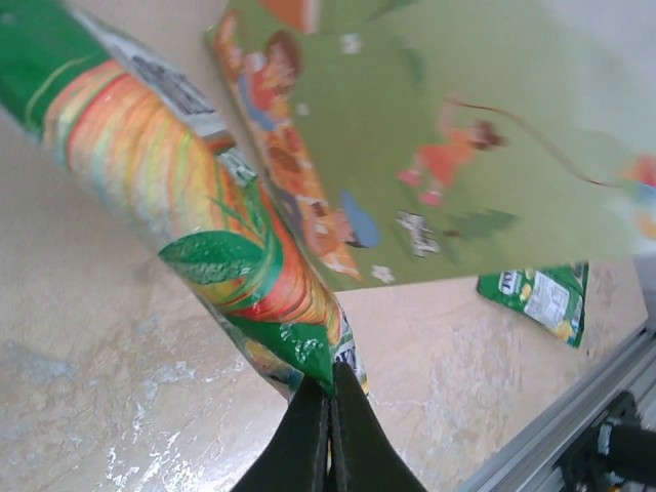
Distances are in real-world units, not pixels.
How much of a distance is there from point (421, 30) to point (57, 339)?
230 mm

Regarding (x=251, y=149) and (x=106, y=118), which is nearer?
(x=106, y=118)

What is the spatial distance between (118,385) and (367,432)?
0.209 metres

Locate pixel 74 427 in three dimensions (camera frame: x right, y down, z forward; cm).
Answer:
(-13.3, 9.8, 21.0)

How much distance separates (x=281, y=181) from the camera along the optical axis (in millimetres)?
263

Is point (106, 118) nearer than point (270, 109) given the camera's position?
Yes

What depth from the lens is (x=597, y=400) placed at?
0.515 metres

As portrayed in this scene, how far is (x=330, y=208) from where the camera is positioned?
0.234m

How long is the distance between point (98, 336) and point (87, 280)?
0.032 metres

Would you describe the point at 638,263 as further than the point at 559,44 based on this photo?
Yes

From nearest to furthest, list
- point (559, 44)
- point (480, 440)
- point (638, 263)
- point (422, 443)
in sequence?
point (559, 44) → point (422, 443) → point (480, 440) → point (638, 263)

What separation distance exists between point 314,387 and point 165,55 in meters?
0.264

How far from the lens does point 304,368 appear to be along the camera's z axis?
0.081 meters

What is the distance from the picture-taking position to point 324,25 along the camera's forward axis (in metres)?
0.180

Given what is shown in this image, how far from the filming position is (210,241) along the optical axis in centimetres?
7.2

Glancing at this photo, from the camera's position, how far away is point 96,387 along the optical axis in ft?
0.714

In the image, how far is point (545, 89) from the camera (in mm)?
125

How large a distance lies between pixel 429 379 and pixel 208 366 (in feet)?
0.662

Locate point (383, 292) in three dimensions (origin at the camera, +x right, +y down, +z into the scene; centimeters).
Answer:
(5.1, 4.2, 34.1)

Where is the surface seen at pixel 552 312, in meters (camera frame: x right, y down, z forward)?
(0.252, 0.076, 0.436)

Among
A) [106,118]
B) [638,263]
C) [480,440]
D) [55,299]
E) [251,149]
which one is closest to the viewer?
[106,118]

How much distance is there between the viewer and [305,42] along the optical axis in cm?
19.4

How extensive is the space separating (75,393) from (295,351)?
0.630 ft
